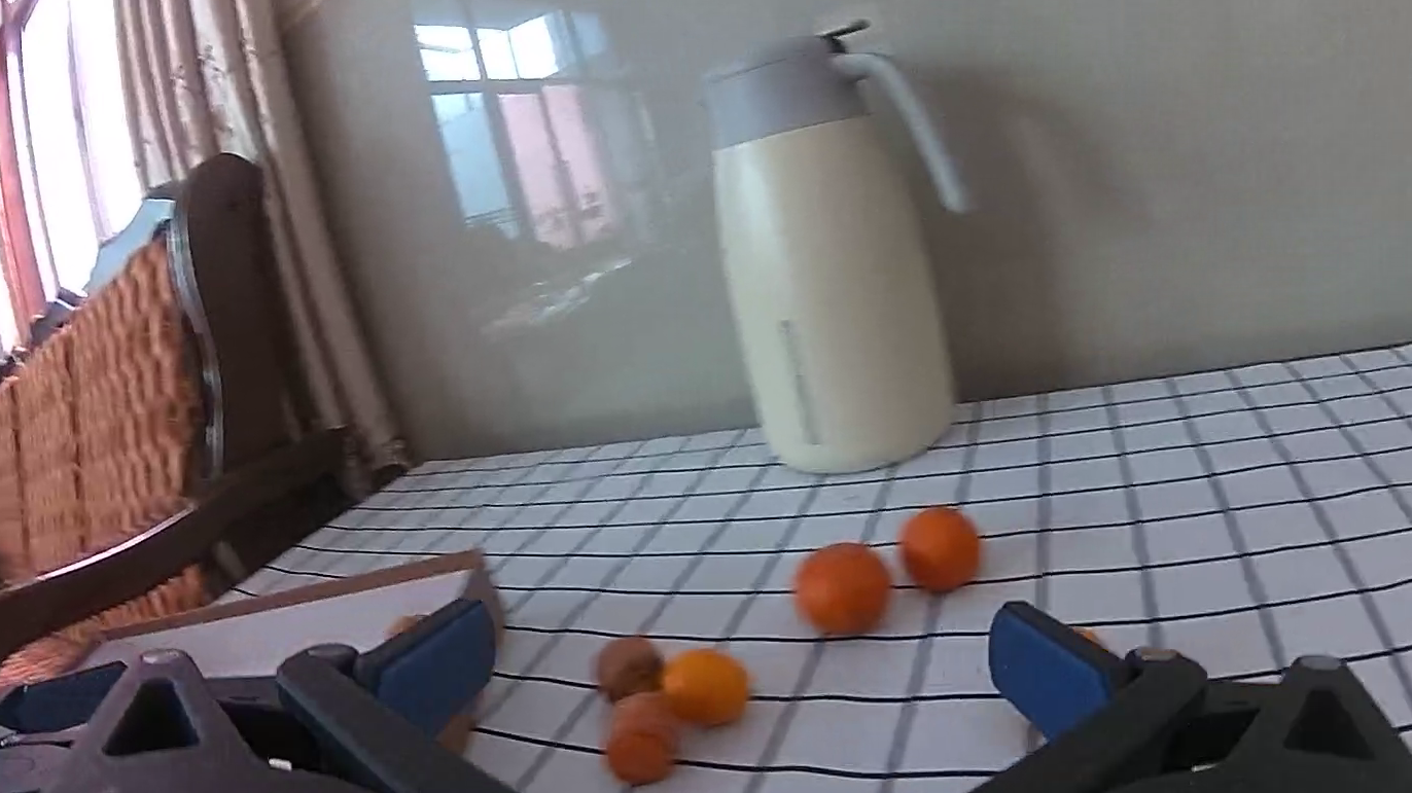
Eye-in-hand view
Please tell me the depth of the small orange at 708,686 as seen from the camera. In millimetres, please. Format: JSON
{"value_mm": 275}
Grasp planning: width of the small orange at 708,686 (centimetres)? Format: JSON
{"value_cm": 3.3}
